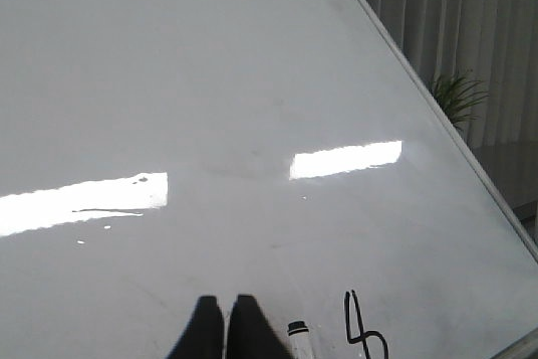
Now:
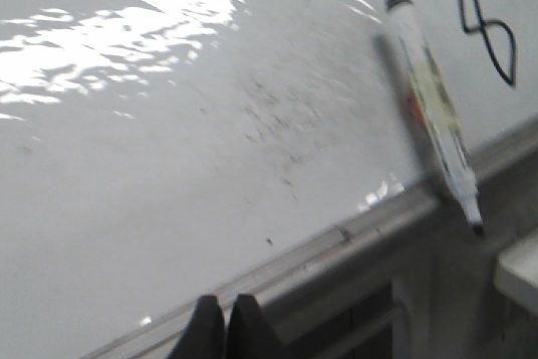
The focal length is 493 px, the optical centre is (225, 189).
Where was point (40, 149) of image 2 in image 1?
out of view
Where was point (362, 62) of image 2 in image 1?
out of view
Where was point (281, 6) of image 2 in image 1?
hidden
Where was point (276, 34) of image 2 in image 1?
hidden
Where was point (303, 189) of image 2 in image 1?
out of view
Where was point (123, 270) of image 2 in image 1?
out of view
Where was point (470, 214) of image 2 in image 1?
out of view
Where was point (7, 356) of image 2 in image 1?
out of view
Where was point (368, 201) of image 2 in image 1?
out of view
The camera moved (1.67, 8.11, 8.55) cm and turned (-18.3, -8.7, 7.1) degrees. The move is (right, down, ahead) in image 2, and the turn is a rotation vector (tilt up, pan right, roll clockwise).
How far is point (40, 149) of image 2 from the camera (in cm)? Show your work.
Same point in image 1: out of view, so can't triangulate
Depth by eye ≈ 22.7 cm
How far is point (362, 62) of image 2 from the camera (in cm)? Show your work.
Same point in image 1: out of view, so can't triangulate
Depth by eye ≈ 30.3 cm
